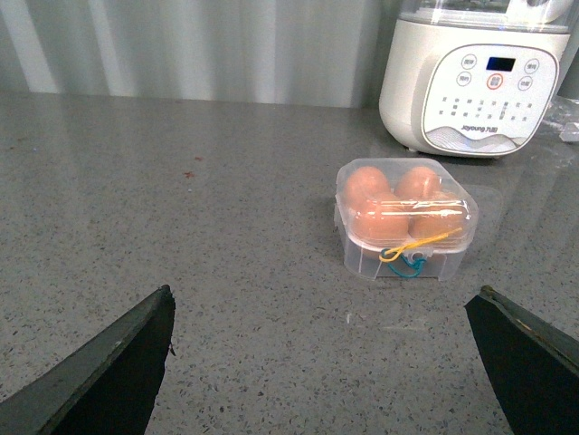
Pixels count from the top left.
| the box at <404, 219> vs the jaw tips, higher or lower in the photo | higher |
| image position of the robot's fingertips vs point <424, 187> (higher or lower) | lower |
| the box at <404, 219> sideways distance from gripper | right 7.6 cm |
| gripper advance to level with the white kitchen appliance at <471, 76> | 37.5 cm |
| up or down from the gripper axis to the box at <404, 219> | down |
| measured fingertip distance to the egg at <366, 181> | 21.2 cm |
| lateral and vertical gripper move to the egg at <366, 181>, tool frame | right 5.6 cm; down 5.0 cm |
